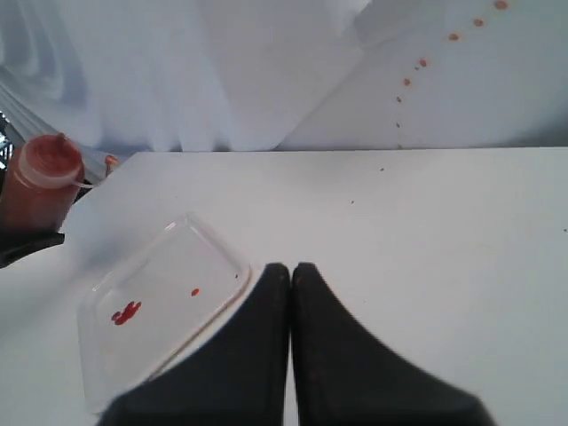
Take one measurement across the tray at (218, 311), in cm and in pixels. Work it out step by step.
Real span ≈ 20.6 cm
Opposite edges: (82, 364), (230, 250)
Span in the image = √((230 - 82)² + (364 - 250)²) = 187 px
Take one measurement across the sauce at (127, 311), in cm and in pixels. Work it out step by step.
Real span ≈ 3.9 cm
Opposite edges: (113, 322), (140, 302)
Span in the image = √((140 - 113)² + (322 - 302)²) = 34 px
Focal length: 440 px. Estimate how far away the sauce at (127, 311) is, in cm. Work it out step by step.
Distance = focal length × real span / span in the image = 440 × 3.9 / 34 = 50.5 cm
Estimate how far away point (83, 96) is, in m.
1.10
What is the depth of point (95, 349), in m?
0.50
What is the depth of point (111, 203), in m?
0.95
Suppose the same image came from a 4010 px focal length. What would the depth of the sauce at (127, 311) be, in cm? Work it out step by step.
Distance = focal length × real span / span in the image = 4010 × 3.9 / 34 = 460.0 cm
